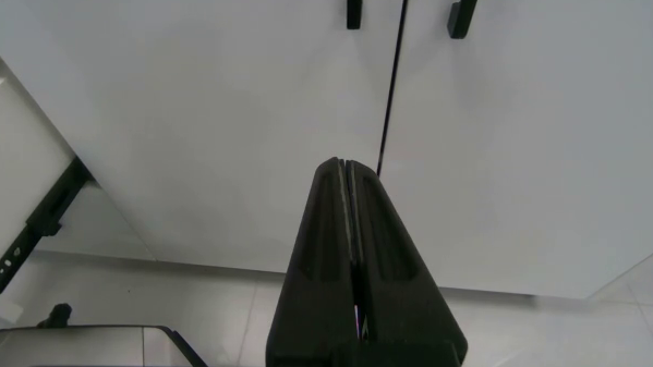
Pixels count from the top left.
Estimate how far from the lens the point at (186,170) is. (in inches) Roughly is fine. 18
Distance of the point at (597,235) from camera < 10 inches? no
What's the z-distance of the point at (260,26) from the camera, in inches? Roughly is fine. 12
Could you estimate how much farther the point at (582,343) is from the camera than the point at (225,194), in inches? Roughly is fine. 8
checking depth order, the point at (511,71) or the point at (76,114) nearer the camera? point at (511,71)
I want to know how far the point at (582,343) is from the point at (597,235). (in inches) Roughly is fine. 12
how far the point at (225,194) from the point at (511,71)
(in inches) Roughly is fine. 15
